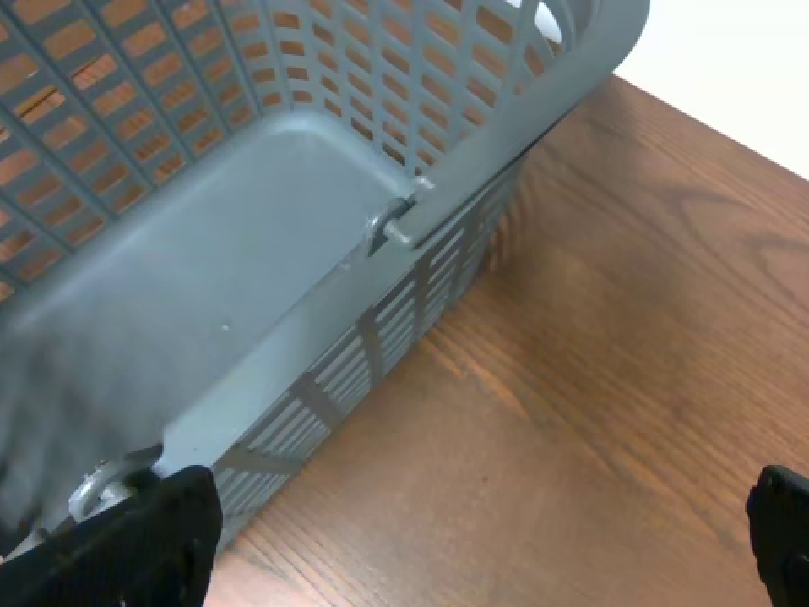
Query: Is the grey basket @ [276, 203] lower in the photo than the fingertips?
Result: no
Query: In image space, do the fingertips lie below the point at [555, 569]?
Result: no
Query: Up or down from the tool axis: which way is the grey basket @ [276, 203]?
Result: down
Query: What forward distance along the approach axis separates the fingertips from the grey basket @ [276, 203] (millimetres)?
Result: 364
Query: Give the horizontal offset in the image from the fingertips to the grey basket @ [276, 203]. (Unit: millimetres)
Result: left: 167
